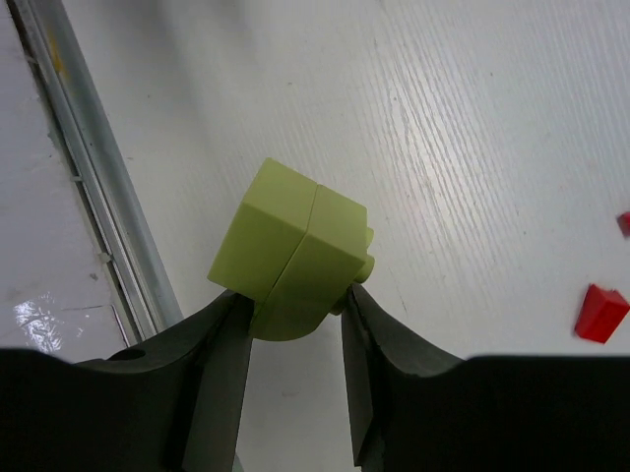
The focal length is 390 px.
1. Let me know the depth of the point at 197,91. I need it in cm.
From the viewpoint of this photo, the point at 197,91 is 27.1 cm away.
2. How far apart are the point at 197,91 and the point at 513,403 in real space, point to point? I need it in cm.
The point at 513,403 lies at a distance from the point at 197,91 of about 28.5 cm.
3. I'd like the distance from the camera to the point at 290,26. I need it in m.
The camera sees the point at 290,26 at a depth of 0.259 m.
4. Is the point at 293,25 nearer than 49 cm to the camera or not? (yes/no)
Yes
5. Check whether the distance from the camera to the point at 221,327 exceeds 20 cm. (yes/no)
No
